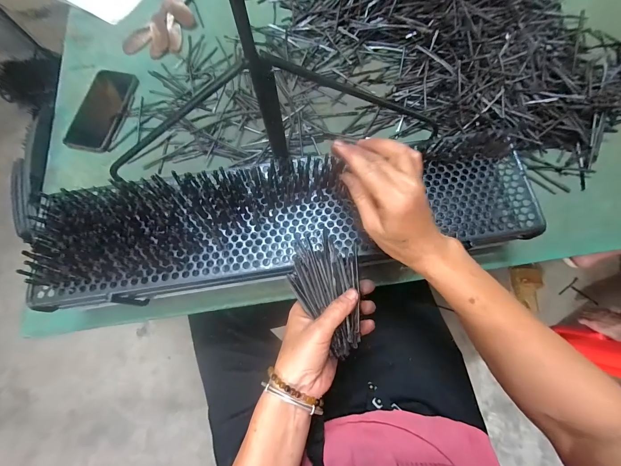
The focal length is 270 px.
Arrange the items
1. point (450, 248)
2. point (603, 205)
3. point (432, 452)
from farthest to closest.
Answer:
point (603, 205) > point (432, 452) > point (450, 248)

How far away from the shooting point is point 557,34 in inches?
18.13

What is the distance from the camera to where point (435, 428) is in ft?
1.030

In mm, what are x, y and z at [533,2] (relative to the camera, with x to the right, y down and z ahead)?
(376, -388, 453)

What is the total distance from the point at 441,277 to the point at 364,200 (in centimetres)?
10.5

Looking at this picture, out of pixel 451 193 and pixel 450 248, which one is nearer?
pixel 450 248

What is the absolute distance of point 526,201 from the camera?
13.00 inches

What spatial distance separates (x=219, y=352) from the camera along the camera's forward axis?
1.536 feet

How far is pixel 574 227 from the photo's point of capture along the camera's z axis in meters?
0.406

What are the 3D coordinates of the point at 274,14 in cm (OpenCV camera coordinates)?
(-7.5, -44.7, 55.2)

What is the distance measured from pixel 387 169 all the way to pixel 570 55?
0.470m

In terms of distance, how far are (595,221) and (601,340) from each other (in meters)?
0.681

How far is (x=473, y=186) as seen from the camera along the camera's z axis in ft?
1.105

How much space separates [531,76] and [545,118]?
71 mm

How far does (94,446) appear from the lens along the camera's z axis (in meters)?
0.896

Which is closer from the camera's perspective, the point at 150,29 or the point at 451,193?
the point at 451,193

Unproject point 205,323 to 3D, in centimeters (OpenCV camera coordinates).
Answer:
(-18.9, 16.3, 48.4)

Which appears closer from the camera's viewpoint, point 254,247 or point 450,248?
point 450,248

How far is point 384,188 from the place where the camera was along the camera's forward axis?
0.239m

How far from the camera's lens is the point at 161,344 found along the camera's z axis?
3.101ft

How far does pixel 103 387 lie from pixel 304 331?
1023mm

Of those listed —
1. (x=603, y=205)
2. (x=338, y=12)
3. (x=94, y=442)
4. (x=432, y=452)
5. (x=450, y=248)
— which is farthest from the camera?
(x=94, y=442)

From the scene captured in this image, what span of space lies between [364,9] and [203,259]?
545 mm
